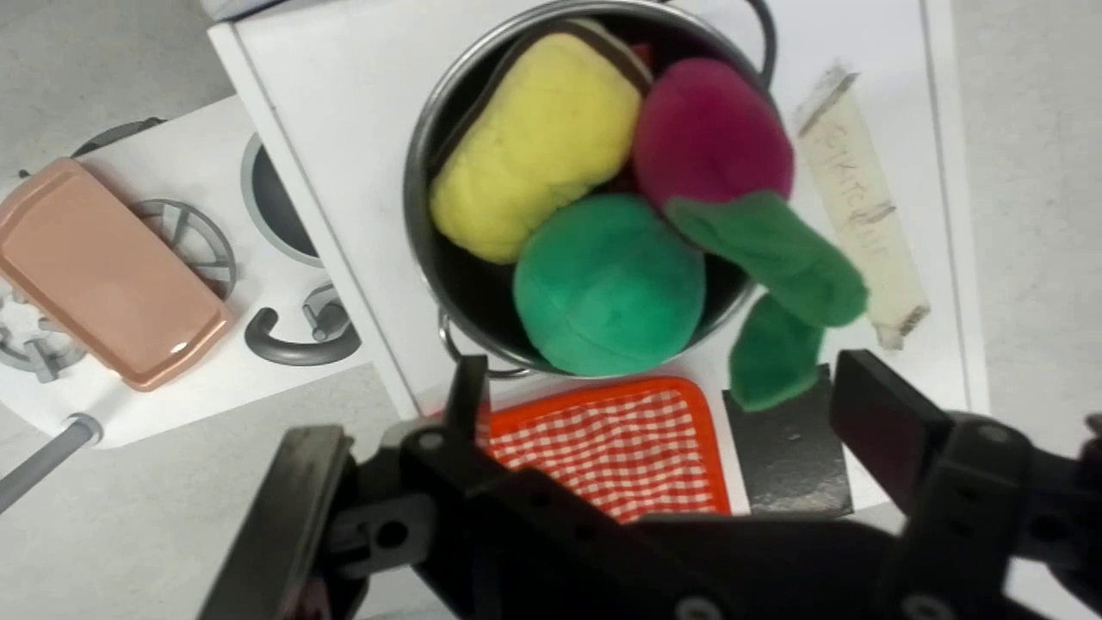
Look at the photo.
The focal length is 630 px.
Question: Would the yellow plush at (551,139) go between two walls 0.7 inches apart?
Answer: nope

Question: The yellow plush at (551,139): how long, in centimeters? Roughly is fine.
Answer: 8 centimeters

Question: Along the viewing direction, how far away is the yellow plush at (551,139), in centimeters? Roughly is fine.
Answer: 19 centimeters

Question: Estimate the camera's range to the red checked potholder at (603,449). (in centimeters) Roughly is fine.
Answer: 29 centimeters

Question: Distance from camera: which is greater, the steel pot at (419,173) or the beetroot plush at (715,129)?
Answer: the steel pot

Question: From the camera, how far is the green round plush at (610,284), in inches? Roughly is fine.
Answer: 7 inches

